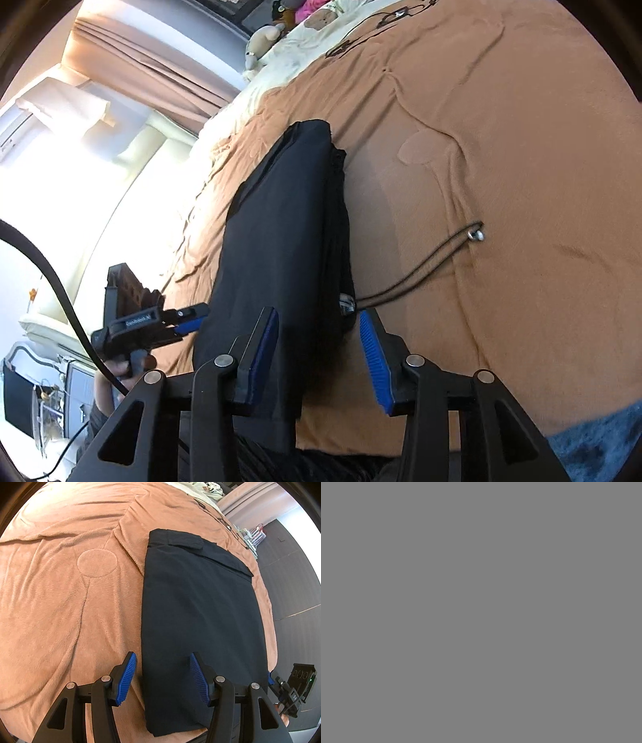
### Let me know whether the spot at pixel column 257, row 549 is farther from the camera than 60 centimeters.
Yes.

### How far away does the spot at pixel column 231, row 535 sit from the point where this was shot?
Approximately 47.1 centimeters.

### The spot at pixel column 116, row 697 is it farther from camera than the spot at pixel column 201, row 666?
No.

